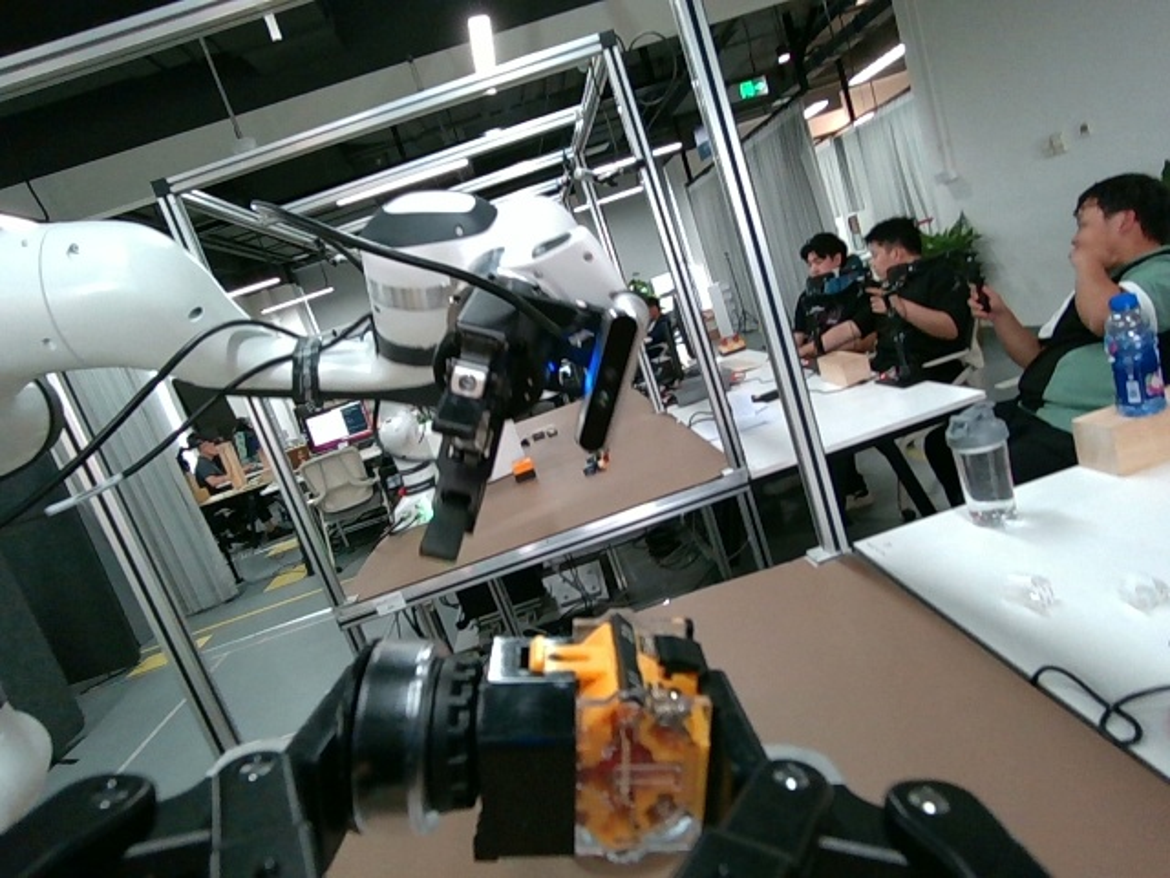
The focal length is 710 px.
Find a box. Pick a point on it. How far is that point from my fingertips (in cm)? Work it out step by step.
Where the fingertips would meet: pixel (542, 699), depth: about 16.4 cm
Box: pixel (1116, 443), depth: about 124.0 cm
Forward = object depth - fingertip depth = 124.0 - 16.4 = 107.6 cm
Right of the fingertips: about 94.3 cm
Down from the fingertips: about -5.7 cm
Distance = sqrt(forward^2 + right^2 + down^2) = sqrt(107.6^2 + 94.3^2 + (-5.7)^2) = 143.2 cm
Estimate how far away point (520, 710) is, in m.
0.125
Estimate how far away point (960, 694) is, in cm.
84.9
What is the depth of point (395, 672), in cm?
13.1
